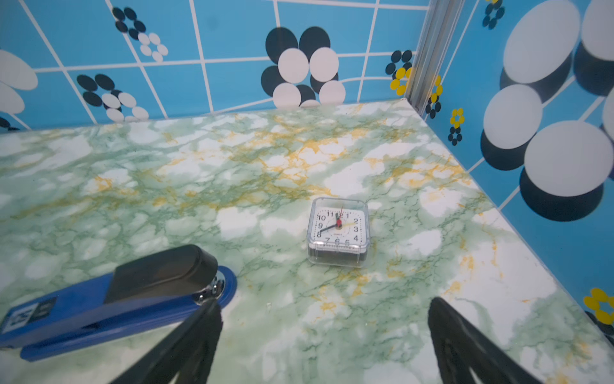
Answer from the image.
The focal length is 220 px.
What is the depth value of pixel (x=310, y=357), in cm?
16.7 centimeters
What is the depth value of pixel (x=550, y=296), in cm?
20.0 centimeters
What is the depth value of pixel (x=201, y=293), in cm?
18.1 centimeters
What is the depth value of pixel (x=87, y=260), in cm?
21.0 centimeters
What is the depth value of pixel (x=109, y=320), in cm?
17.0 centimeters
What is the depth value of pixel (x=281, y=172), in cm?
29.0 centimeters
